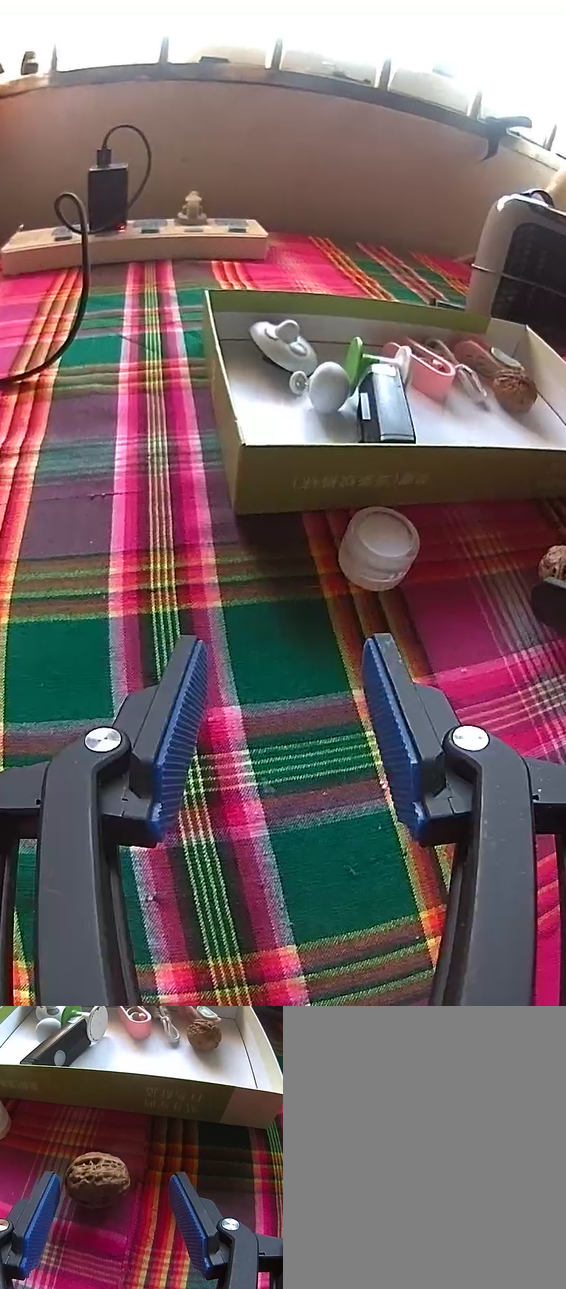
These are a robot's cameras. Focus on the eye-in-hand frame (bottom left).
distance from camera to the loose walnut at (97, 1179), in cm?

About 10.6 centimeters from the camera.

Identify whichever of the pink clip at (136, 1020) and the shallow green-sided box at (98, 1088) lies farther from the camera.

Looks like the pink clip.

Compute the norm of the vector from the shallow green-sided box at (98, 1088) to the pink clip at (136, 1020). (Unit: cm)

Around 10.7 centimeters.

